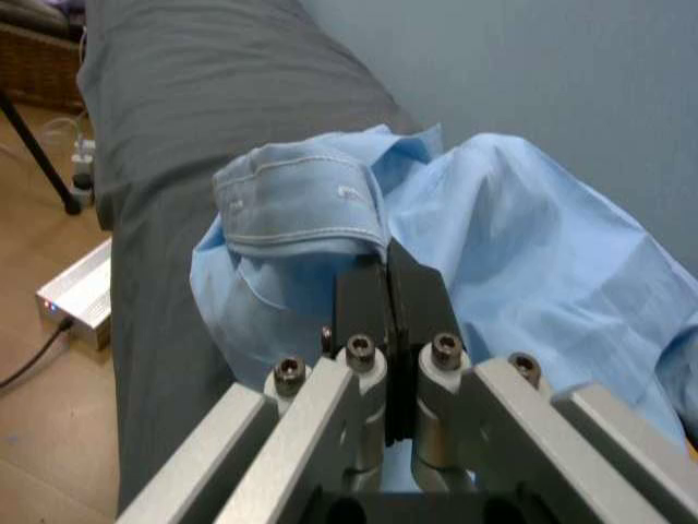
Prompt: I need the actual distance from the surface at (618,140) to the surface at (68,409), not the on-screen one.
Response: Somewhere around 942 mm.

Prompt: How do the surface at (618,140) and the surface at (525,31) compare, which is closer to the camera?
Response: Should be the surface at (618,140).

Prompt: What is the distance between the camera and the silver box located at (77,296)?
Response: I'd estimate 724 mm.

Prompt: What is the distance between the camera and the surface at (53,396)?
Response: 629 mm from the camera.

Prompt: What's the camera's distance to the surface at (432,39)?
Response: Somewhere near 773 mm.

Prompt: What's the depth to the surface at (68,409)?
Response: I'd say 618 mm.

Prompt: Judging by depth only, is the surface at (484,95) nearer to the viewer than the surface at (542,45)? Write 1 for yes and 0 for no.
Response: 0

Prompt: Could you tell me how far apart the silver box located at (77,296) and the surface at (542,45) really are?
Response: Around 948 mm.

